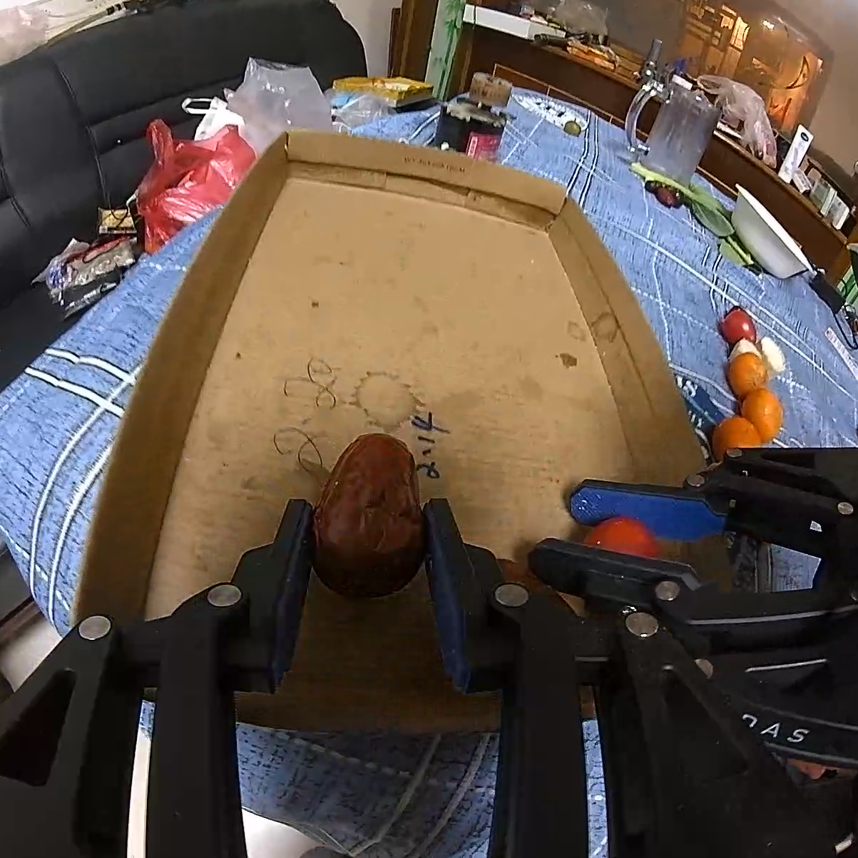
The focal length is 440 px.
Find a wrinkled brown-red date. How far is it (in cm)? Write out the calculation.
Location: (370, 515)
Endpoints: (314, 519), (422, 513)
Apparent span = sqrt((422 - 314)**2 + (519 - 513)**2) = 108 px
Physical span ~ 2.7 cm
Depth = focal length * physical span / apparent span = 440 * 2.7 / 108 = 11.0 cm
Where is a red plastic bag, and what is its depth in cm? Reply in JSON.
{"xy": [189, 180], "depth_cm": 61.0}
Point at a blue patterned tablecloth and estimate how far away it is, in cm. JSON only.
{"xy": [637, 265], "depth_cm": 29.2}
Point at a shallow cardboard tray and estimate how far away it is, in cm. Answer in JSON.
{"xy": [217, 287], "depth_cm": 17.4}
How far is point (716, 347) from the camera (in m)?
0.249
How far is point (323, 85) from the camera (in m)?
1.017
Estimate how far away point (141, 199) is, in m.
0.602
